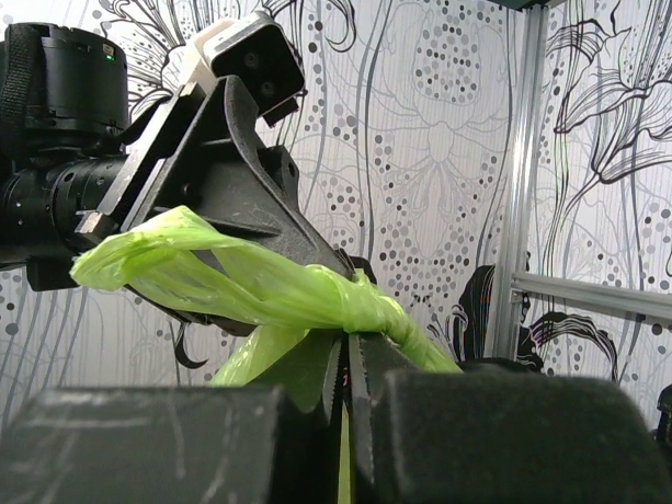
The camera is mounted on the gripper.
Operator: Roughly how far is the white wall at pixel [451, 152] from the point at [439, 218] in the actual scene in mm? Roughly is fine. Digits only.
Robot: 125
Operator: How far away from the viewer does the white wall at pixel [451, 152] sit in mm? Roughly is fine. Digits only.
Robot: 795
Operator: Tell me the distance from the viewpoint to the point at [242, 306]. Report lengths in mm. Roughly is fine. Digits only.
Robot: 112
Operator: How far is it from the point at [242, 306] over to the point at [574, 144] in mm? Roughly is fine. Digits only.
Robot: 788
Operator: I'm trying to figure out if the point at [574, 144] or the point at [67, 71] is closer to the camera. Which?
Robot: point at [67, 71]
Operator: i need the depth for the point at [474, 151]
Report lengths in mm. Roughly is fine. Digits only.
Robot: 811
